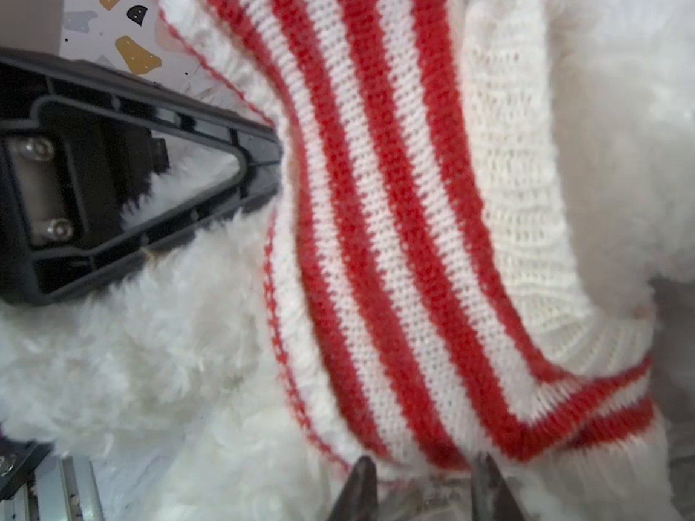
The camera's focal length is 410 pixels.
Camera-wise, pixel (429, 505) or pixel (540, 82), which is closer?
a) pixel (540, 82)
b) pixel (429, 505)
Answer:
a) pixel (540, 82)
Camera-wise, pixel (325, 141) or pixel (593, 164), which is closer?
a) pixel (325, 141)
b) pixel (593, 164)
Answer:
b) pixel (593, 164)
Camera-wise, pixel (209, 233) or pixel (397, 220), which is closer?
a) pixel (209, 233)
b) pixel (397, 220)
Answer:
b) pixel (397, 220)
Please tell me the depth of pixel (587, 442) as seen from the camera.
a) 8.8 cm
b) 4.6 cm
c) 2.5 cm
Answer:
a) 8.8 cm
